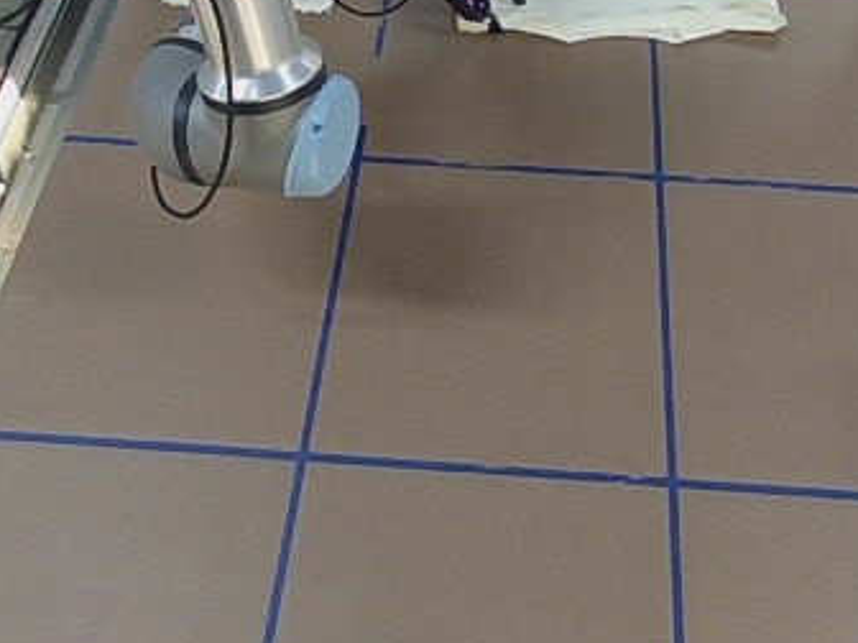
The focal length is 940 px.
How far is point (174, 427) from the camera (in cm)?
103.7
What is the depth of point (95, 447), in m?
1.024
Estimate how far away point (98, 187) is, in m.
1.222
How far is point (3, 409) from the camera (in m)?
1.052
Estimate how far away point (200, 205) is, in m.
1.211
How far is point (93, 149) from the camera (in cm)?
125.8
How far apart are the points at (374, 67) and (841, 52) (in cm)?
67.5
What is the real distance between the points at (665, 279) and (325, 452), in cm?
44.8
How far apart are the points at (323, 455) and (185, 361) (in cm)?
20.3
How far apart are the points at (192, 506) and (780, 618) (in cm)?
60.7
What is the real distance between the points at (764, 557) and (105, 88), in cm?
102.7
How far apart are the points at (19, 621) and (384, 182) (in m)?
0.622
